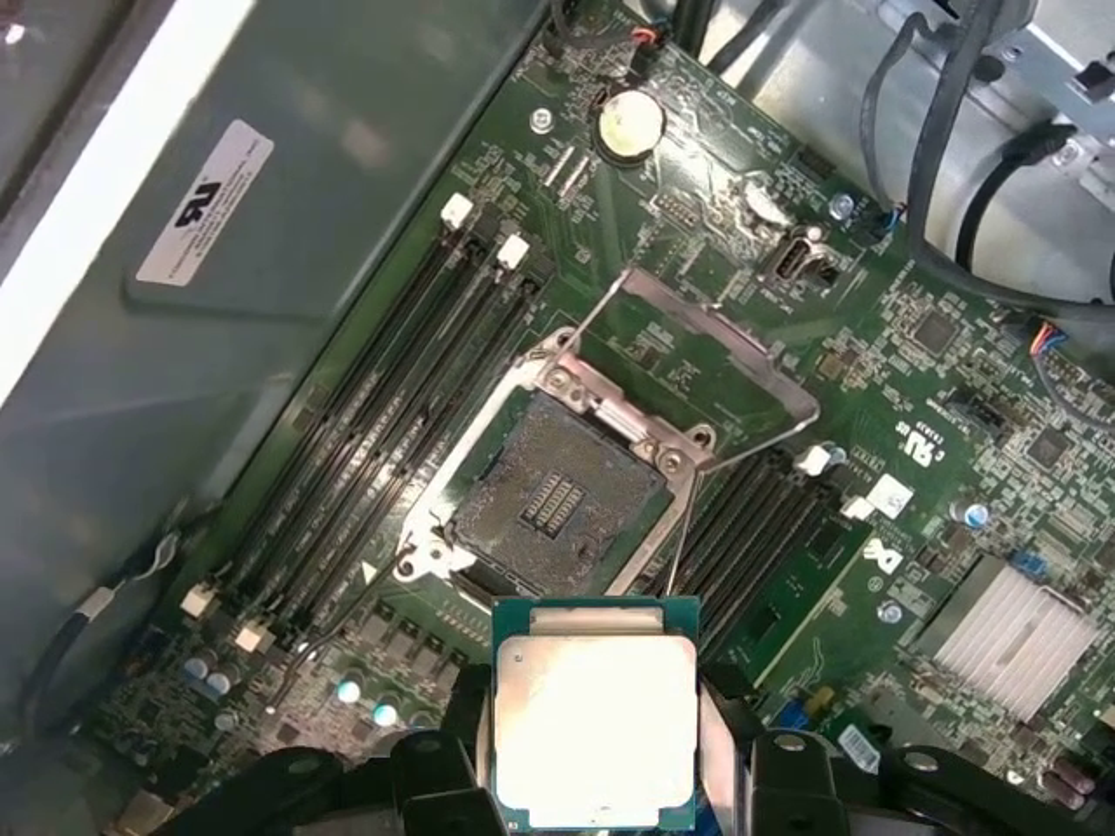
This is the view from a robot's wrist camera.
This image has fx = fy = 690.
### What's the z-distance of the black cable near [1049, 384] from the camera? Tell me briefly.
It's about 22.1 centimetres away.

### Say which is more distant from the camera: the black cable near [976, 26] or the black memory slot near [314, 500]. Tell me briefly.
The black memory slot is the farther one.

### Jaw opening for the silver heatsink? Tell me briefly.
Around 4.7 centimetres across.

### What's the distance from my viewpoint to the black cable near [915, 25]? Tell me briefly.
Looks like 22.1 centimetres.

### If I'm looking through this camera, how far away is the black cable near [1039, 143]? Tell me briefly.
23.0 centimetres from the camera.

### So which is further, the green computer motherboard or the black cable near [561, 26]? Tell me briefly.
The green computer motherboard, by depth.

